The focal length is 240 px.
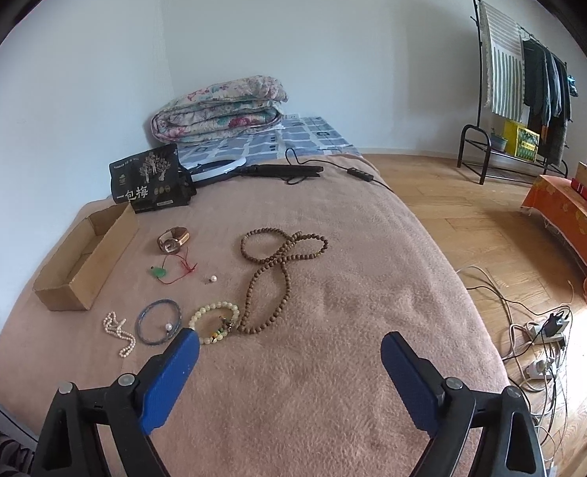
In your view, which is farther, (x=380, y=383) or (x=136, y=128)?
(x=136, y=128)

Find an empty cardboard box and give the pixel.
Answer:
(86, 260)

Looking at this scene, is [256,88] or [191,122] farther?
[191,122]

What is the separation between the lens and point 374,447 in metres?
0.138

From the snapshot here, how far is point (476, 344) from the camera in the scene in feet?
0.654

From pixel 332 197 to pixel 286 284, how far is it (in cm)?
24.6

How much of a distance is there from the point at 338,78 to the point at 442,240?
129.4 centimetres

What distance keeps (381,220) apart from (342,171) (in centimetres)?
24.5

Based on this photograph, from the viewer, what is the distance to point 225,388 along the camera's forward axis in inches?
7.72

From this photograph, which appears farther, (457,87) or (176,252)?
(457,87)

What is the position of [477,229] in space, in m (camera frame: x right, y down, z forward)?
(0.862, -0.065, 0.901)

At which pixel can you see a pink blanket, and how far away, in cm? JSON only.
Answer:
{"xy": [306, 402], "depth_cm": 18.1}

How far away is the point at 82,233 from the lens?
42.5cm

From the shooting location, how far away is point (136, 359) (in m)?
0.219

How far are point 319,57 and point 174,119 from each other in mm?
1040

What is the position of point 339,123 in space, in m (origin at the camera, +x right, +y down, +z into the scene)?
(0.342, -0.856, 1.628)

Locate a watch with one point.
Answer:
(174,239)

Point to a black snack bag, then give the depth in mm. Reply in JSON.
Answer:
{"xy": [149, 180], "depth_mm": 514}

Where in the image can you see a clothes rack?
(523, 87)

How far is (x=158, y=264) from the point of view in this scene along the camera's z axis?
0.360 metres

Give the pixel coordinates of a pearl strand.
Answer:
(119, 333)

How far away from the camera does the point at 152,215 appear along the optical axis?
520 millimetres

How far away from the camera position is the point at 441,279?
0.285 meters
